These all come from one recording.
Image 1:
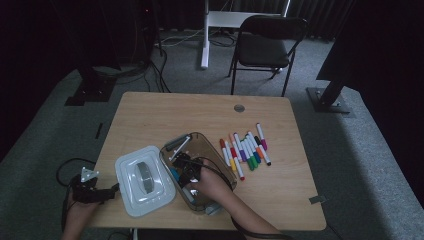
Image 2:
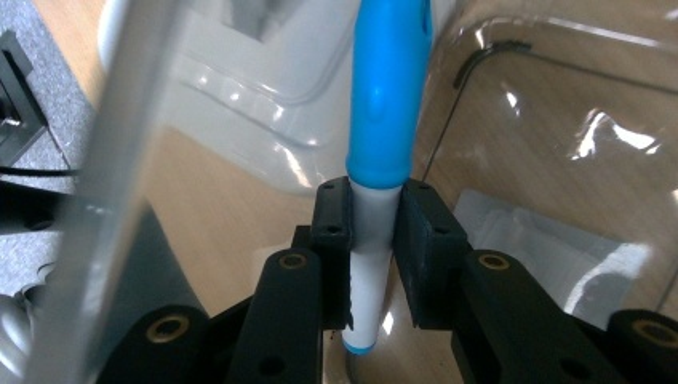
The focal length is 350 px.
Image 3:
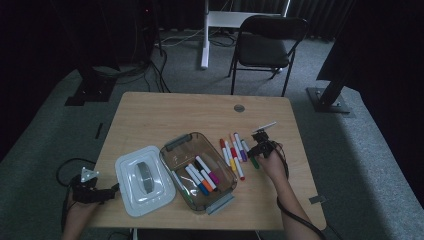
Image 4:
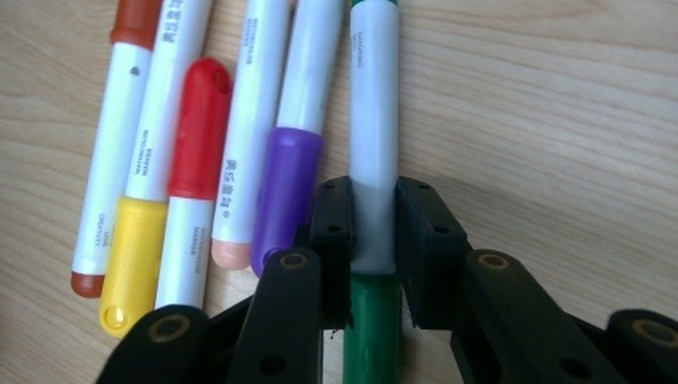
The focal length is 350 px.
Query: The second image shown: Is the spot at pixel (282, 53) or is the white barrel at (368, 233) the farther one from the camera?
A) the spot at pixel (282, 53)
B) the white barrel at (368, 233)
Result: A)
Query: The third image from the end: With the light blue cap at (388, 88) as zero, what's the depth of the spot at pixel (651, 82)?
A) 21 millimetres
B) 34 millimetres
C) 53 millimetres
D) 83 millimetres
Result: C)
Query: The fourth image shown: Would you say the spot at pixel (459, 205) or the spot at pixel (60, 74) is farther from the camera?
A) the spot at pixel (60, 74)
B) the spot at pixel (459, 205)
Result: A)
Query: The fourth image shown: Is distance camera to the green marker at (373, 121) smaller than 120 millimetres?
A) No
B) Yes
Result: B)
